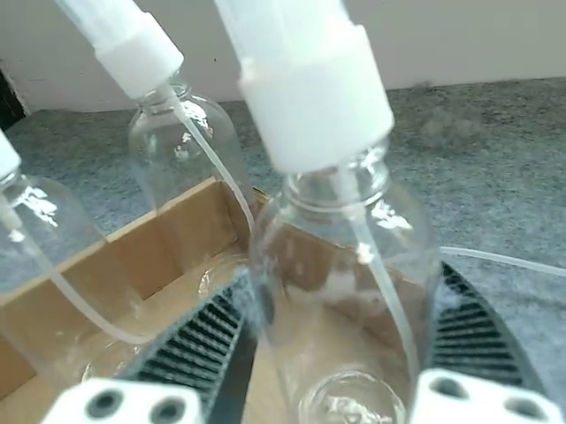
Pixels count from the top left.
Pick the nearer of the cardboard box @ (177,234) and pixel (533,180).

The cardboard box @ (177,234)

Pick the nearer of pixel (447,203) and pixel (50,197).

Pixel (50,197)

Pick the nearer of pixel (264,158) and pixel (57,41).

Pixel (264,158)

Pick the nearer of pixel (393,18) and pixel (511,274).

Pixel (511,274)

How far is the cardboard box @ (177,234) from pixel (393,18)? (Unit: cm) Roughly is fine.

24 cm

